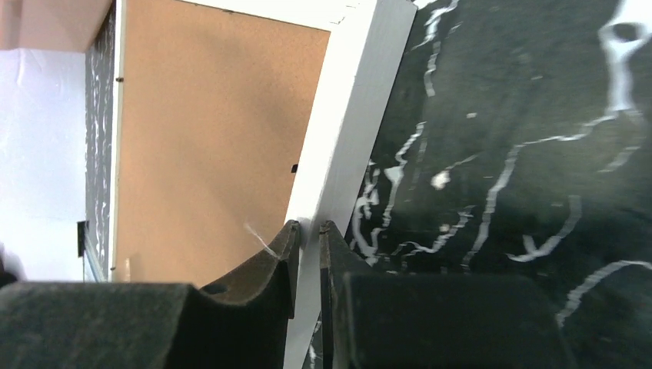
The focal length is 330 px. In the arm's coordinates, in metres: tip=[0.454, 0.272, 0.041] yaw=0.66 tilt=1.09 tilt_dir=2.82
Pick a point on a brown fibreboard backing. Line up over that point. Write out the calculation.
Brown fibreboard backing: pixel (223, 68)
Going straight down, the gripper lands at: (341, 222)
Offset right in the picture ≈ -0.097 m
Offset up in the picture ≈ 0.093 m
Picture right, in the arm's axes = (cos(yaw), sin(yaw)) = (cos(0.66), sin(0.66)) = (0.790, 0.613)
Picture up, in the arm's axes = (-sin(yaw), cos(yaw)) = (-0.613, 0.790)
Move = offset right · picture right + offset up · picture up = -0.097 · (0.790, 0.613) + 0.093 · (-0.613, 0.790) = (-0.134, 0.014) m
Target = tip + move = (0.454, 0.272) + (-0.134, 0.014) = (0.320, 0.286) m
Distance to move = √((-0.134)² + 0.014²) = 0.135 m
Lined up before the move (within 0.02 m)? 0.135 ≥ 0.02, so no
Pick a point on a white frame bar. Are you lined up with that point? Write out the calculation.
White frame bar: pixel (367, 24)
Going straight down, the gripper lands at: (341, 222)
Offset right in the picture ≈ 0.034 m
Offset up in the picture ≈ 0.078 m
Picture right, in the arm's axes = (cos(yaw), sin(yaw)) = (cos(0.66), sin(0.66)) = (0.790, 0.613)
Picture up, in the arm's axes = (-sin(yaw), cos(yaw)) = (-0.613, 0.790)
Move = offset right · picture right + offset up · picture up = 0.034 · (0.790, 0.613) + 0.078 · (-0.613, 0.790) = (-0.021, 0.082) m
Target = tip + move = (0.454, 0.272) + (-0.021, 0.082) = (0.433, 0.354) m
Distance to move = √((-0.021)² + 0.082²) = 0.085 m
Lined up (within 0.02 m)? 0.085 ≥ 0.02, so no
